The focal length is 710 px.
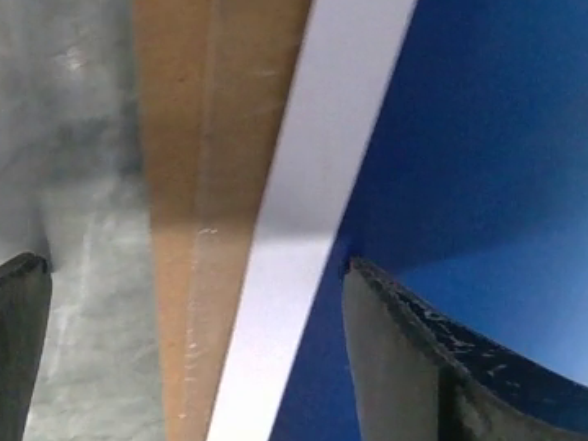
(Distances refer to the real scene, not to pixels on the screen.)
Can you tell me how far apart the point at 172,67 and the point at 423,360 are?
6.6cm

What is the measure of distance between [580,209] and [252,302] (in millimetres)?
72

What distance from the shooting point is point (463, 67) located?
12.9 cm

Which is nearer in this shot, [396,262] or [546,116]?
[546,116]

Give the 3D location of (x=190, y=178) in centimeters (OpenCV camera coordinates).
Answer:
(-2.1, -0.8, 13.9)

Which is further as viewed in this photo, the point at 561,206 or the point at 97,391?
the point at 97,391

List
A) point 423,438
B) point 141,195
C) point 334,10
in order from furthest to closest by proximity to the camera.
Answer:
point 141,195, point 334,10, point 423,438

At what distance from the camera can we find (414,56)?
127 mm

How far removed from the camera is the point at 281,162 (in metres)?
0.139

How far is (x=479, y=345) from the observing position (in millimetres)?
100

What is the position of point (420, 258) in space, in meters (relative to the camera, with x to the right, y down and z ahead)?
(0.027, 0.008, 0.157)

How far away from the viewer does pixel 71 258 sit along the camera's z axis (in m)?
0.150

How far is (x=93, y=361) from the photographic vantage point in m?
0.171

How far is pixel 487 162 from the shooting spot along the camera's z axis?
0.143 m

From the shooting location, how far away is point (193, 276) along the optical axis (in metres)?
0.155

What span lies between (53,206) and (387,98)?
0.070 m

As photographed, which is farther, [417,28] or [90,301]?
[90,301]

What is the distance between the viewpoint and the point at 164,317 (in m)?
0.162

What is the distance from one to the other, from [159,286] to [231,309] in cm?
1.7

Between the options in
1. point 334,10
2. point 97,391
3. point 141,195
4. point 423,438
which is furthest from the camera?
point 97,391

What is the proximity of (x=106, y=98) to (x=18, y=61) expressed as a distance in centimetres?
1.7

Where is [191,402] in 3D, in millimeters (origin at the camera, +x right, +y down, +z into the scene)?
(-26, 46, 181)
